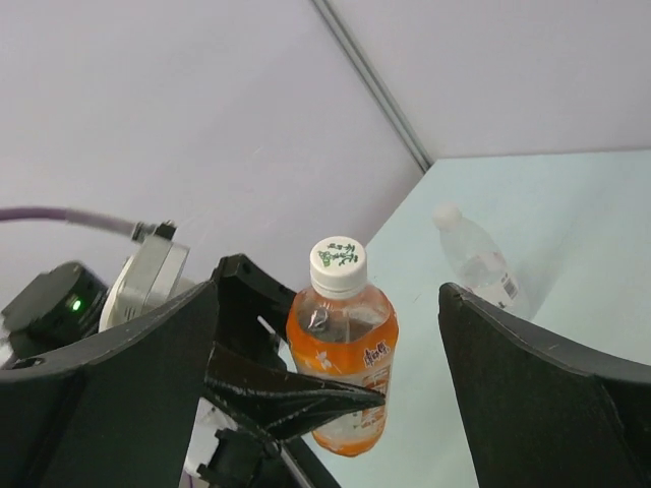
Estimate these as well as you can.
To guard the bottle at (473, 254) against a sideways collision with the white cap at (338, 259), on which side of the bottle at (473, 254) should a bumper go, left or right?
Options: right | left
left
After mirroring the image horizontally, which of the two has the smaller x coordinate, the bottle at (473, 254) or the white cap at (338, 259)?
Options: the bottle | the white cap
the bottle
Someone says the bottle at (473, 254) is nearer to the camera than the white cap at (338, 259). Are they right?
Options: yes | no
no
